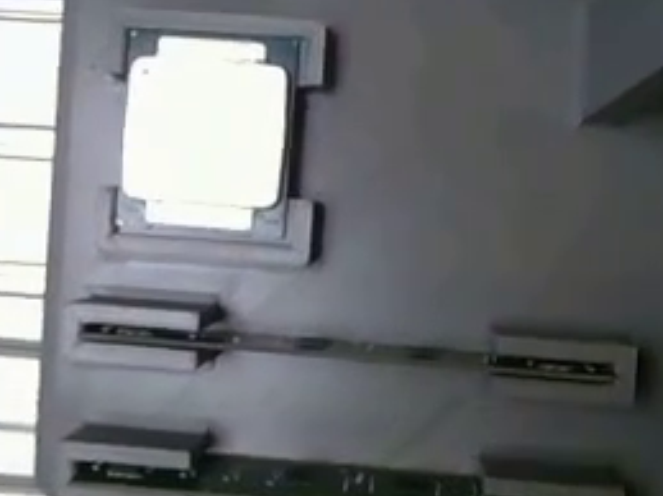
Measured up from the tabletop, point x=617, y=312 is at 0.0 cm.
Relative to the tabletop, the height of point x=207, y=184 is 1.8 cm.
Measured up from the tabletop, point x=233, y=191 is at 1.8 cm.
